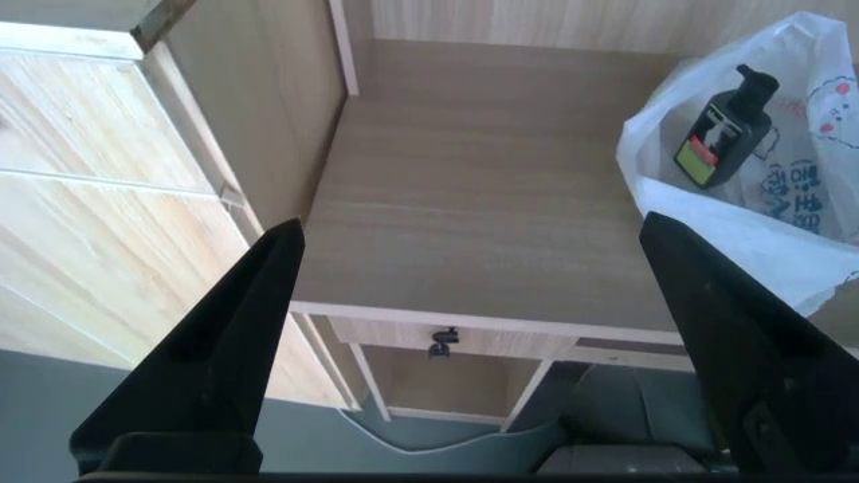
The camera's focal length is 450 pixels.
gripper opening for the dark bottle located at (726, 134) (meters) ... 0.066
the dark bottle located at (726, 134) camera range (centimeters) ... 47.7
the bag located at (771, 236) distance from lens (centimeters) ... 38.0
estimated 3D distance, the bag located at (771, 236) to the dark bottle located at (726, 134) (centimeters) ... 15.2
